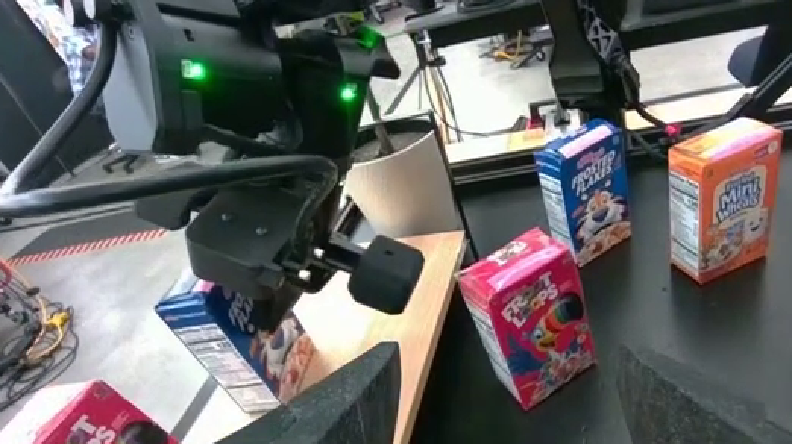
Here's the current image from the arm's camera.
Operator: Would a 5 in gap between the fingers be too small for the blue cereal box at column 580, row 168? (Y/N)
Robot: N
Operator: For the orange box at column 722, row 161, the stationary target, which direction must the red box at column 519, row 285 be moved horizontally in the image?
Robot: Right
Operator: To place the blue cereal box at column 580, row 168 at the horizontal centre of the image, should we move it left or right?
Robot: Left
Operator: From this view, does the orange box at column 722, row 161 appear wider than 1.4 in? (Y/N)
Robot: Y
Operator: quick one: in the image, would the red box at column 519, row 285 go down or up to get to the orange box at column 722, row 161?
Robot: Up
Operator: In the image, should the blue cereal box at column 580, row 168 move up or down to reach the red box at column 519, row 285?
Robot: Down
